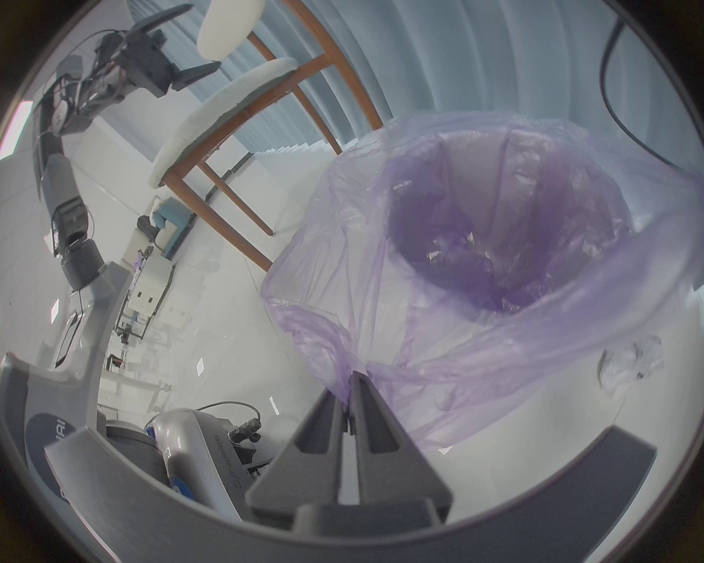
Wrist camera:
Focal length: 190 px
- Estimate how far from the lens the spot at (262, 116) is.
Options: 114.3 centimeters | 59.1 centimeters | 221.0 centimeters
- 114.3 centimeters
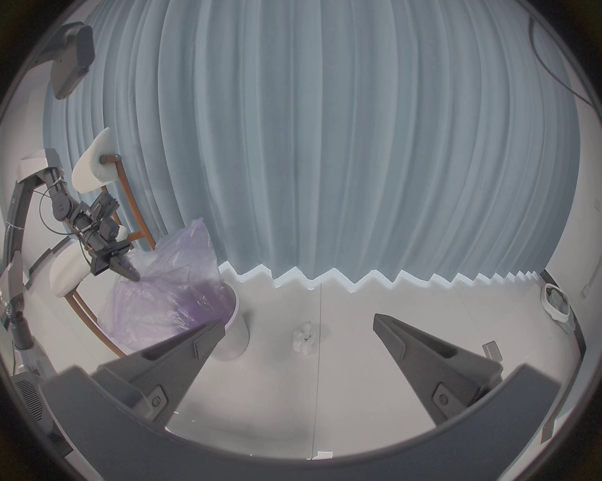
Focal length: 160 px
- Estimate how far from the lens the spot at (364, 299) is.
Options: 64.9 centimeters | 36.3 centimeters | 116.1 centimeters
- 64.9 centimeters
